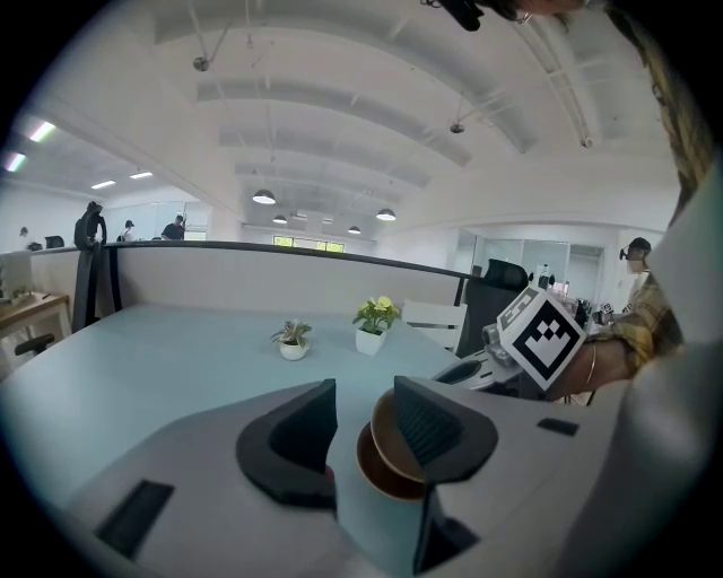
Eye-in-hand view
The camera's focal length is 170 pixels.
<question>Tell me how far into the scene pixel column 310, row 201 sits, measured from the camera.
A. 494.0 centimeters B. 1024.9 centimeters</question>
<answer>A. 494.0 centimeters</answer>
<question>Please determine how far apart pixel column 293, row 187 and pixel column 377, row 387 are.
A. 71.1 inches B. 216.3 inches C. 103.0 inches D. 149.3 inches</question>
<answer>B. 216.3 inches</answer>
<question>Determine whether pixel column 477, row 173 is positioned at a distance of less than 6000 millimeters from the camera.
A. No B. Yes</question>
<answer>B. Yes</answer>
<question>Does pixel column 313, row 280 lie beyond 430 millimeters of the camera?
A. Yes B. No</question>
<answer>A. Yes</answer>
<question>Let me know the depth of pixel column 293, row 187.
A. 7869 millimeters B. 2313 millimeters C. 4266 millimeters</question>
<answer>C. 4266 millimeters</answer>
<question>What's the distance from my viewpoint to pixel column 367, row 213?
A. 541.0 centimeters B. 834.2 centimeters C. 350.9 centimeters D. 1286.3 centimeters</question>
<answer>A. 541.0 centimeters</answer>
